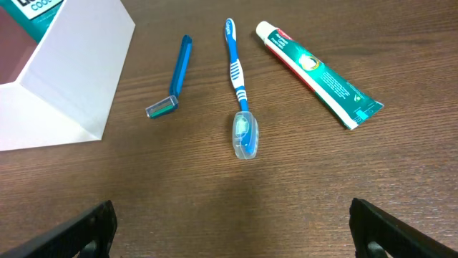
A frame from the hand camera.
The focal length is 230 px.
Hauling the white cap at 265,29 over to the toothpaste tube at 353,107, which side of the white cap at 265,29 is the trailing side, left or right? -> Left.
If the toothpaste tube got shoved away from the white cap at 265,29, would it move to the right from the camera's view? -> Yes.
